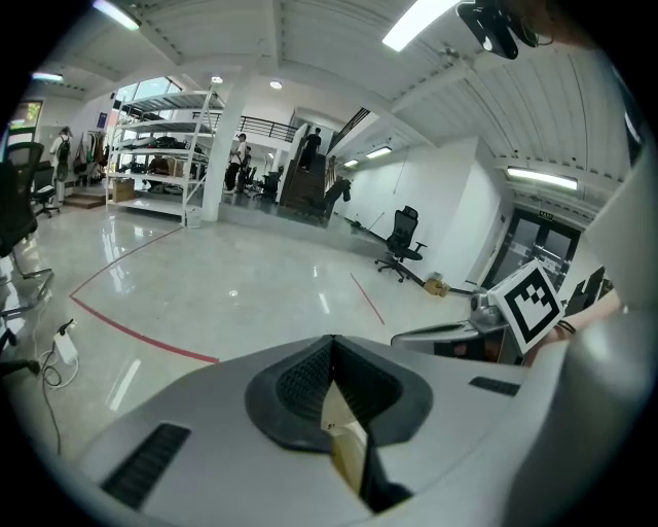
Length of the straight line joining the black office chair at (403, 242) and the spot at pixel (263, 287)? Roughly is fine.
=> 8ft
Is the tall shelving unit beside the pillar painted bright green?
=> No, the tall shelving unit beside the pillar is white.
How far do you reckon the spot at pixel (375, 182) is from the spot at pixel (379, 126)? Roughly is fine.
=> 7ft
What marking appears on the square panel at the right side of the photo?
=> A black and white fiducial-style pattern
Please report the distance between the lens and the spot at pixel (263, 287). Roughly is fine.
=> 4ft
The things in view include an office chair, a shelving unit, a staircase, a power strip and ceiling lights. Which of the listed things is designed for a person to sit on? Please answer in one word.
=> Chair
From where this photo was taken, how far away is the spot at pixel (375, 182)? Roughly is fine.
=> 14ft
